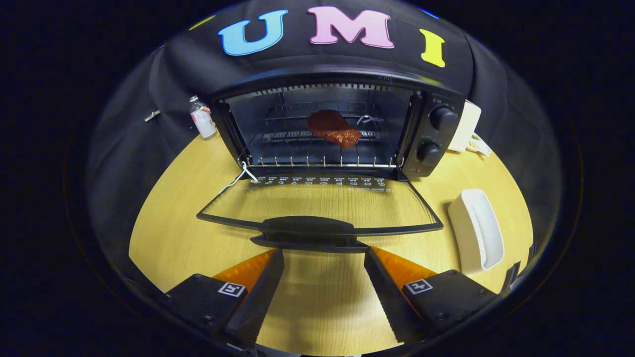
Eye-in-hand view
For this image, determine the depth of the black toaster oven at 436,134.
A) 16 cm
B) 143 cm
C) 34 cm
D) 69 cm
A

How much distance separates the camera from the small bottle at 202,118?
A) 227 cm
B) 124 cm
C) 68 cm
D) 37 cm
D

How far is the small bottle at 202,118 to the black toaster oven at 436,134?
A) 59 cm
B) 39 cm
A

